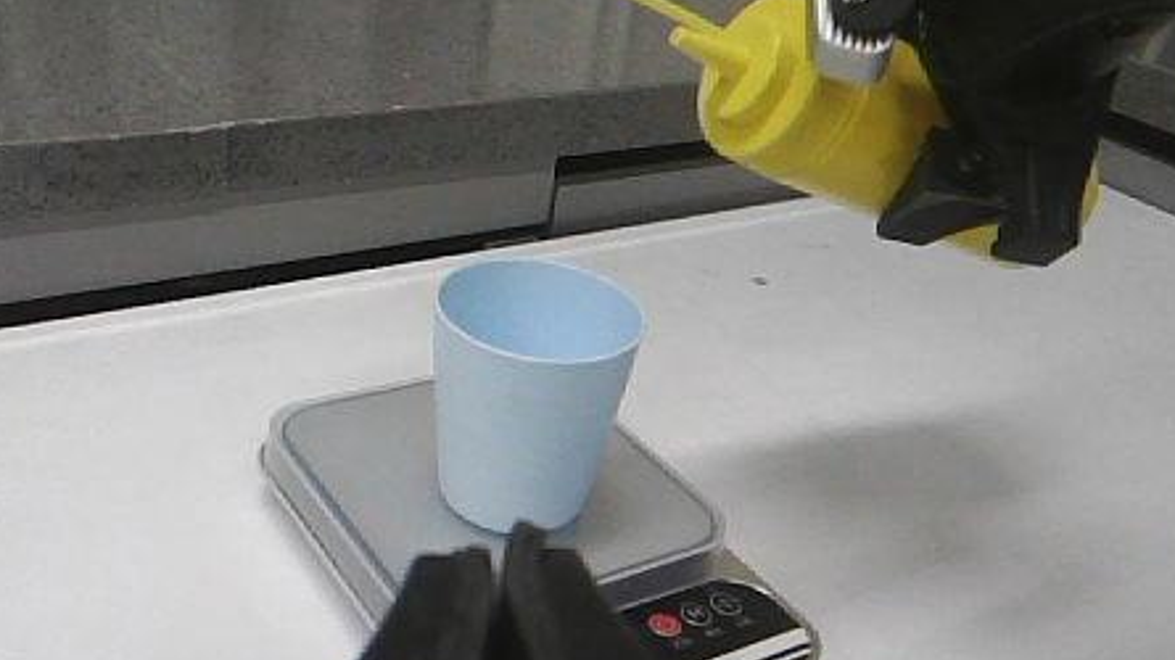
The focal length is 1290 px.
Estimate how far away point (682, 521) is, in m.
0.493
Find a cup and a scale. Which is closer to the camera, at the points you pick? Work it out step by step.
Cup: at (500, 394), depth ≈ 43.2 cm
Scale: at (347, 460), depth ≈ 50.2 cm
Depths: 43.2 < 50.2
Closer to the camera: cup
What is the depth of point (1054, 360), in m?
0.728
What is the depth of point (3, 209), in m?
0.591
